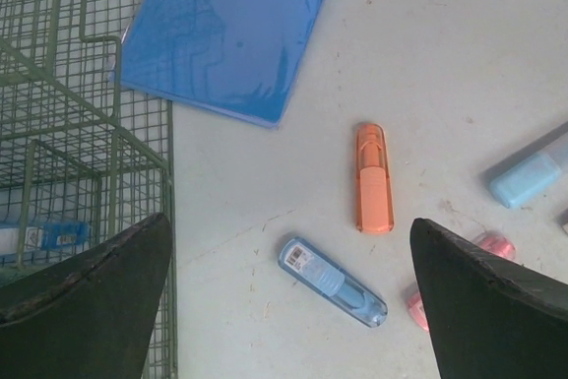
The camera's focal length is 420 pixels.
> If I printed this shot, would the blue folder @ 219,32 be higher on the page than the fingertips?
yes
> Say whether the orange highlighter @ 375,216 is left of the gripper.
no
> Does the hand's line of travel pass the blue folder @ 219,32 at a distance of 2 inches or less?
no
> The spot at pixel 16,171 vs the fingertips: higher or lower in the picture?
higher
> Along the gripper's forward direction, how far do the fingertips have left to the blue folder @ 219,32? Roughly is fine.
10 inches
